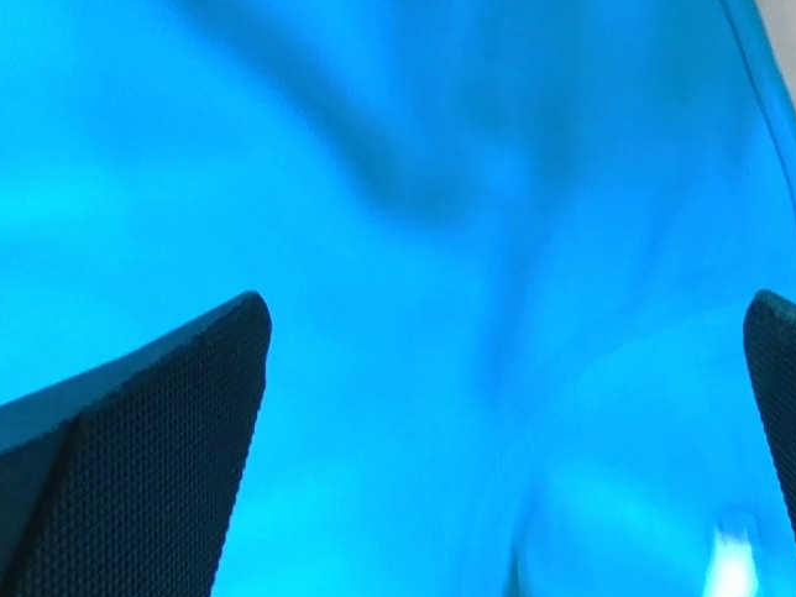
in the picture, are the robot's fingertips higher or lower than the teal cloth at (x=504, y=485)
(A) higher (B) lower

A

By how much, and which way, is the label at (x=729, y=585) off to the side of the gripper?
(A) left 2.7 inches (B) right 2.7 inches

B

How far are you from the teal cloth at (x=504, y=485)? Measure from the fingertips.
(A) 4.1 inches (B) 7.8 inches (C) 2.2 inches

A

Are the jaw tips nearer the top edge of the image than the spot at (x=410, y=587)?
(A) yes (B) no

A

